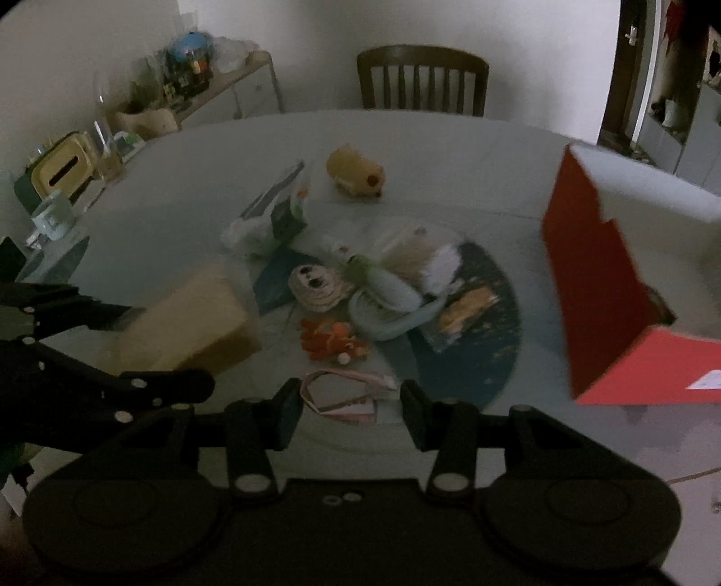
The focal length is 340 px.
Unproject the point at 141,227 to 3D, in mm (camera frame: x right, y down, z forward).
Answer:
(-312, -120, 410)

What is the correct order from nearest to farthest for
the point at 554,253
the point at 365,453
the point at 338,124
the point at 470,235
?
the point at 365,453 < the point at 554,253 < the point at 470,235 < the point at 338,124

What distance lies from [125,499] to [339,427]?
0.19 meters

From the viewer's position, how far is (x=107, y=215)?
17.96 inches

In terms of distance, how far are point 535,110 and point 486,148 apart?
85.0 centimetres

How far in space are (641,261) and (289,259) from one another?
0.34 meters

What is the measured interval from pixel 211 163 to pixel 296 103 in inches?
33.61

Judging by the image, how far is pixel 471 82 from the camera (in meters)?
0.89

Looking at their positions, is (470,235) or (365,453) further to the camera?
(470,235)

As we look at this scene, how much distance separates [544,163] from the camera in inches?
16.10

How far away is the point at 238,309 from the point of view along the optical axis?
16.6 centimetres

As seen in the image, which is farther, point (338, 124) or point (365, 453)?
point (338, 124)

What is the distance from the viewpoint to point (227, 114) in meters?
0.83

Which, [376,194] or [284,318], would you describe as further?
[376,194]

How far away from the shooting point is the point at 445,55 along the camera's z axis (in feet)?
2.77

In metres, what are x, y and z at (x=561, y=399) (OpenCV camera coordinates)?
(0.157, 0.069, 0.216)

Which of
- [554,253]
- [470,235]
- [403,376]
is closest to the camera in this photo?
[403,376]

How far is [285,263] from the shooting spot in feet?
1.07

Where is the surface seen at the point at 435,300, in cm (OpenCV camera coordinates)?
(6.3, -0.7, 26.0)

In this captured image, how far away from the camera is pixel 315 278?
0.27 meters

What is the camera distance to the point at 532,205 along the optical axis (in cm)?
35.1

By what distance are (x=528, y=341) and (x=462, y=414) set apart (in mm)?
193

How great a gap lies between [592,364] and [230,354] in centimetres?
23.1
